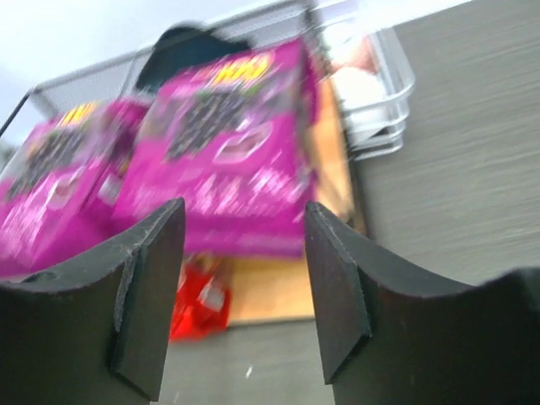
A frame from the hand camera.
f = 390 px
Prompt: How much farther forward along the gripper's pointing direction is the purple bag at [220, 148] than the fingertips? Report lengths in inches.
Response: 4 in.

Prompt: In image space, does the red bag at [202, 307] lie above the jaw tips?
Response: No.

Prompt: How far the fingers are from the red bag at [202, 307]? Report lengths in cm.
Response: 26 cm.

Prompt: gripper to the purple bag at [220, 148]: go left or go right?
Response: Left.

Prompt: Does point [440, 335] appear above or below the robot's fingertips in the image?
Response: Below.

